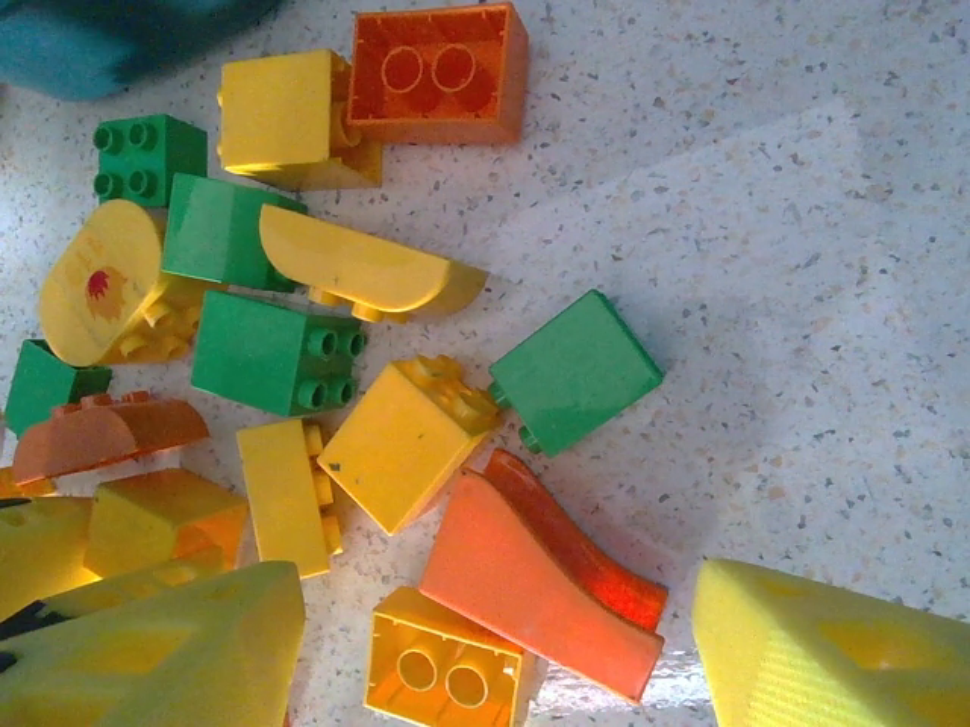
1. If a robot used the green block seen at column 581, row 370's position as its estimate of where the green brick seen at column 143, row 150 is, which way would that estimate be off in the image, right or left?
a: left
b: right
b: right
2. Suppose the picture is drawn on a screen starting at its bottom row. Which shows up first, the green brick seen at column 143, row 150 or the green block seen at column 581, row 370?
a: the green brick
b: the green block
b: the green block
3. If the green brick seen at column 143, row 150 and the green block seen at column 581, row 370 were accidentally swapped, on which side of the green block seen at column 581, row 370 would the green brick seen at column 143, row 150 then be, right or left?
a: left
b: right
b: right
